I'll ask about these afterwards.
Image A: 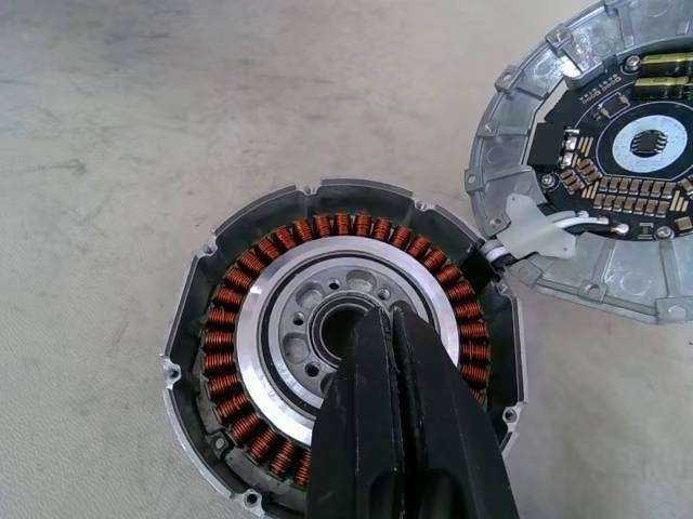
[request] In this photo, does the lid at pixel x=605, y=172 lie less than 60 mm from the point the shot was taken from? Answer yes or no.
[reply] no
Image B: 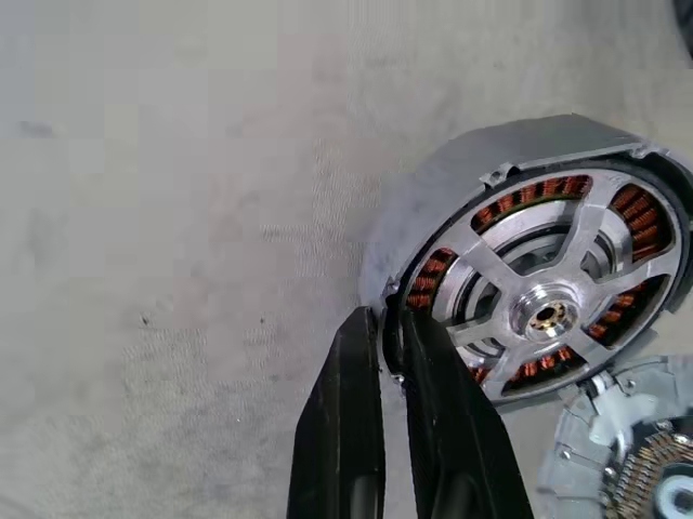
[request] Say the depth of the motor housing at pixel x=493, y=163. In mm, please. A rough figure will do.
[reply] roughly 87 mm
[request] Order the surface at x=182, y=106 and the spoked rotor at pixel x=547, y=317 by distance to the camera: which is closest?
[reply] the spoked rotor at pixel x=547, y=317
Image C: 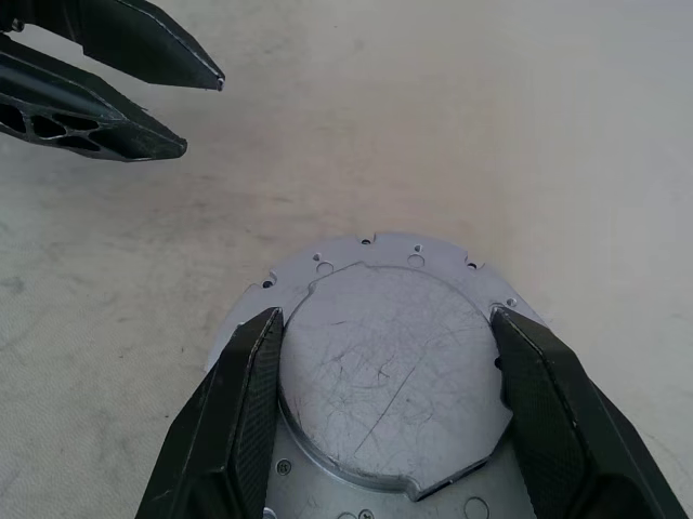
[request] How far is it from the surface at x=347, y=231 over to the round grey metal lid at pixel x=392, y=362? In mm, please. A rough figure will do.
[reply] roughly 76 mm
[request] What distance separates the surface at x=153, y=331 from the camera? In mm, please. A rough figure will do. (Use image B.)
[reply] roughly 126 mm
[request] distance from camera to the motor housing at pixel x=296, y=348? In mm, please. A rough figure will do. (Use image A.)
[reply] roughly 108 mm
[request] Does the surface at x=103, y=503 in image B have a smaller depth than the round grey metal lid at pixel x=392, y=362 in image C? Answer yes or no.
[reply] no
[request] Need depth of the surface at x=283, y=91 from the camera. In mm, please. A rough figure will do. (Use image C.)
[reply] roughly 211 mm
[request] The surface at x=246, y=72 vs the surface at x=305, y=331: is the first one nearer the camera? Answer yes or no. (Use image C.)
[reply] no
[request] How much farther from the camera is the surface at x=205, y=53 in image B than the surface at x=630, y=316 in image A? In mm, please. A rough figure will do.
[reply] 30 mm
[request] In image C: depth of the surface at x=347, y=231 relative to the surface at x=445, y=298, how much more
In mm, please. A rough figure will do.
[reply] roughly 57 mm
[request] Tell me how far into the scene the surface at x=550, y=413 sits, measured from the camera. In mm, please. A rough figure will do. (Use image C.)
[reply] roughly 74 mm
